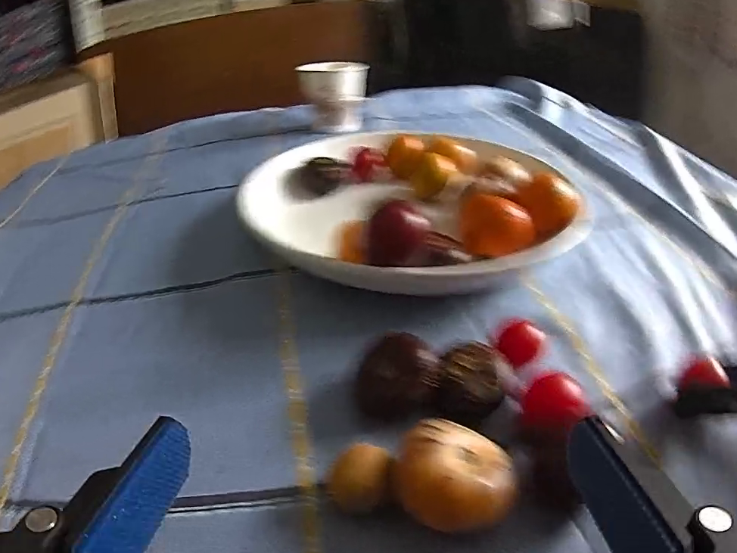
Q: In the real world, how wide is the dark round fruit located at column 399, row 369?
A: It measures about 36 millimeters.
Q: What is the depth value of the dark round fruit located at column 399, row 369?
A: Maybe 206 millimeters.
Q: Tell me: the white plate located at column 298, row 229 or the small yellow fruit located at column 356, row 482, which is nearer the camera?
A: The small yellow fruit is closer to the camera.
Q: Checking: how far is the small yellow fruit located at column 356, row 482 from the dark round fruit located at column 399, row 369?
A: Roughly 58 millimeters in a straight line.
